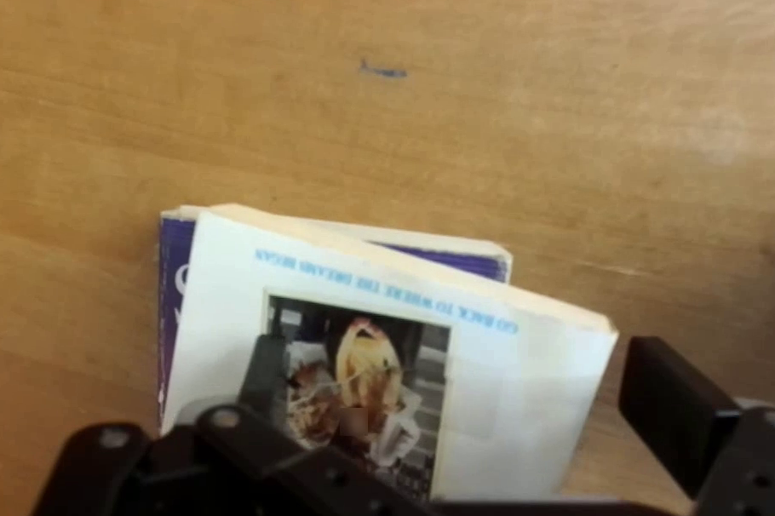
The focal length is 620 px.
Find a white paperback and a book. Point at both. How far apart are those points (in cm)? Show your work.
White paperback: pixel (445, 362), depth ≈ 15.4 cm
Book: pixel (479, 257), depth ≈ 16.5 cm
Difference across the image ≈ 2.9 cm
Depth difference = 16.5 - 15.4 = 1.1 cm
Straight-line distance = sqrt(difference across the image^2 + depth difference^2) = sqrt(2.9^2 + 1.1^2) = 3.1 cm
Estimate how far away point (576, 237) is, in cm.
18.2
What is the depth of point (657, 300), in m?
0.179
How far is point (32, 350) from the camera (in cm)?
25.2
